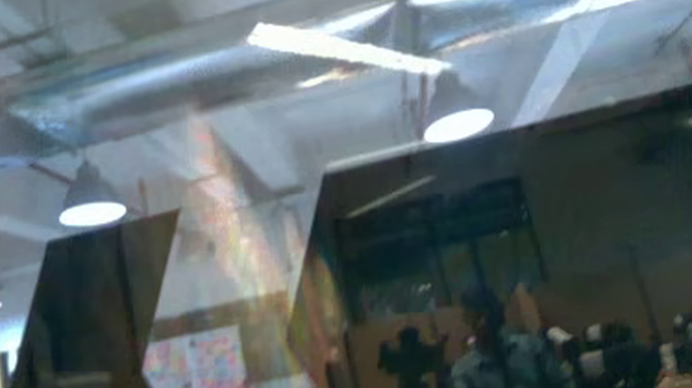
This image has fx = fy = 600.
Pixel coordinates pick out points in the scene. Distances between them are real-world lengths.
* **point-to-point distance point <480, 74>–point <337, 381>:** 460 mm
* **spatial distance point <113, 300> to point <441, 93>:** 541 mm
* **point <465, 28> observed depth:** 875 mm
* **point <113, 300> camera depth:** 818 mm
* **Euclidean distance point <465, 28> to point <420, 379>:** 489 mm
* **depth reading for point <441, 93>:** 852 mm
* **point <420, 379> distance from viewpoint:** 760 mm
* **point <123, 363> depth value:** 797 mm
